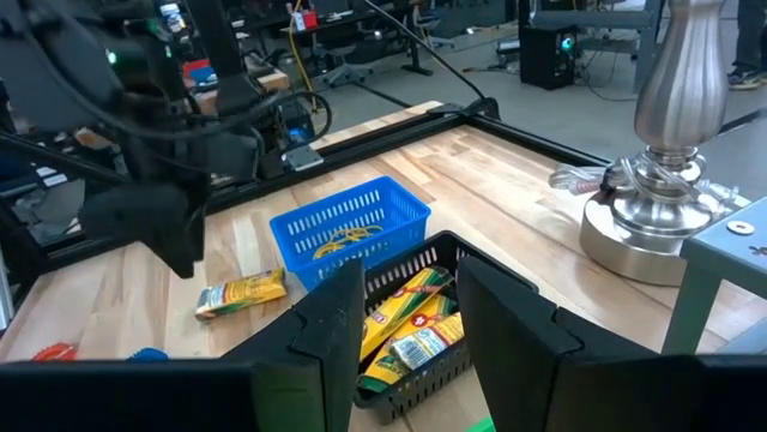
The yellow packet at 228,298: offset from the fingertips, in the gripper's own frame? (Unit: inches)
Left 6.6 inches / down 6.6 inches / forward 9.9 inches.
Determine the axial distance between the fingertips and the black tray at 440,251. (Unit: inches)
9.3 inches.
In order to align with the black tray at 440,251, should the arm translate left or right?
Right.
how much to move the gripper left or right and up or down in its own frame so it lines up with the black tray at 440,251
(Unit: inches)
Right 1.8 inches / down 4.2 inches.
